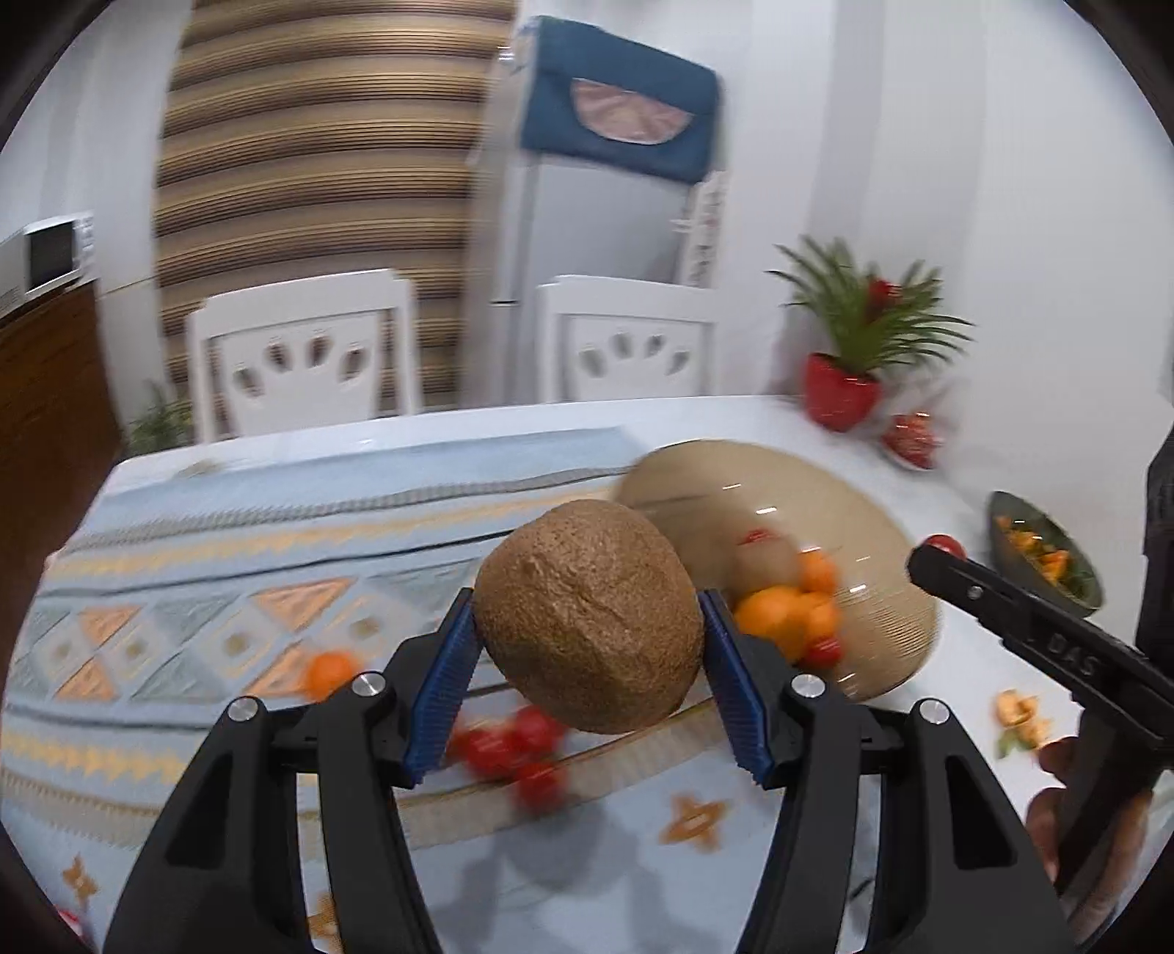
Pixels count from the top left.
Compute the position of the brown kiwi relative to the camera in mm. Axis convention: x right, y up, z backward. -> (-1, -24, -91)
